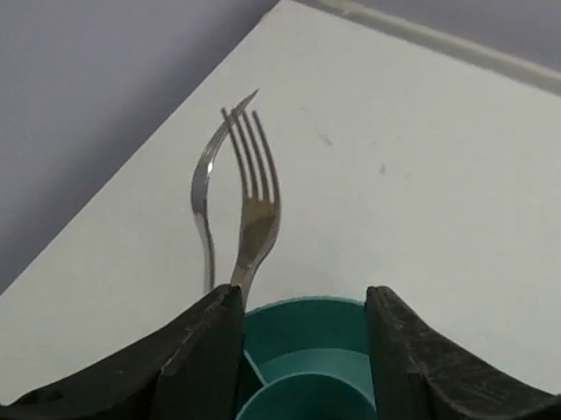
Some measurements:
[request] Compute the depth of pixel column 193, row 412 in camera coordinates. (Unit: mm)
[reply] I'd say 101 millimetres.
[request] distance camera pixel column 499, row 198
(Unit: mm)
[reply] That's 377 millimetres.
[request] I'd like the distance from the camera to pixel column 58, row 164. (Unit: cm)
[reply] It's roughly 41.0 centimetres from the lens.
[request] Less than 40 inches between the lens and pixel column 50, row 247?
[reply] Yep.
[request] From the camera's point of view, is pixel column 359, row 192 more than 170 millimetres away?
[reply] Yep.
